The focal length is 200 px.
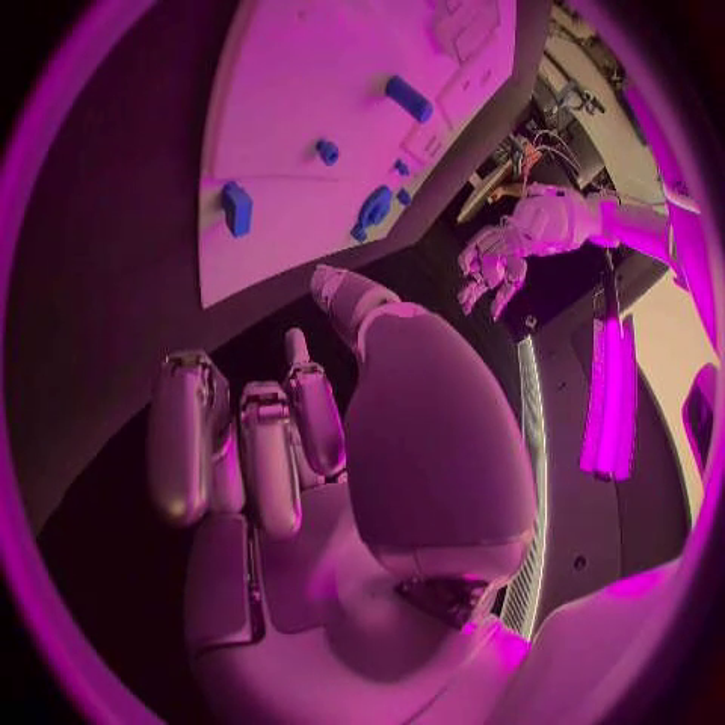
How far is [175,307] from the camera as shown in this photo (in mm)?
136

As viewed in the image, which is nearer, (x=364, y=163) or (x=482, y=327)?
(x=364, y=163)

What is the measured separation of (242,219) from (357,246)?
0.315 meters

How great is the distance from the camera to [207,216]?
0.103 m

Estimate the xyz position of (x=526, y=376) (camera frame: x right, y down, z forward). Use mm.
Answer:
(1949, 129, 1865)

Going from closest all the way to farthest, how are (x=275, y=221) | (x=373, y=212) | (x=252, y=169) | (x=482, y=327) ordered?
(x=252, y=169)
(x=275, y=221)
(x=373, y=212)
(x=482, y=327)

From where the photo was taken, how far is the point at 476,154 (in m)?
0.386

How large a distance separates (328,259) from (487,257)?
0.297m

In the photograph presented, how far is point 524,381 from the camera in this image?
185.0cm

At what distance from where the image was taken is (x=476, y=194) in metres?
1.250

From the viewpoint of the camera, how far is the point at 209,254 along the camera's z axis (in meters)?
0.128

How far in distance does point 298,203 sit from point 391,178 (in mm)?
164

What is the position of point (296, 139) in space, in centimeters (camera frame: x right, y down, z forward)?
(-3.9, -11.7, 9.9)

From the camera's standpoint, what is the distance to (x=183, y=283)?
128 mm

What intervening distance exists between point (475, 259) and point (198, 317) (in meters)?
0.441

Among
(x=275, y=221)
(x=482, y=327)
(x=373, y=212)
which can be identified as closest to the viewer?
(x=275, y=221)

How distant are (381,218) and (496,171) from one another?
1578 mm

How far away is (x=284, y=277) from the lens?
0.866 ft

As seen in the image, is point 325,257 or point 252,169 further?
point 325,257

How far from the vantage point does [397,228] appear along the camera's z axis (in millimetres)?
473

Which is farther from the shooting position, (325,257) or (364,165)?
(325,257)

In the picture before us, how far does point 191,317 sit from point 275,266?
10.5 centimetres

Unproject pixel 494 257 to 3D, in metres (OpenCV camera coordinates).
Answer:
(0.262, -0.160, 0.316)
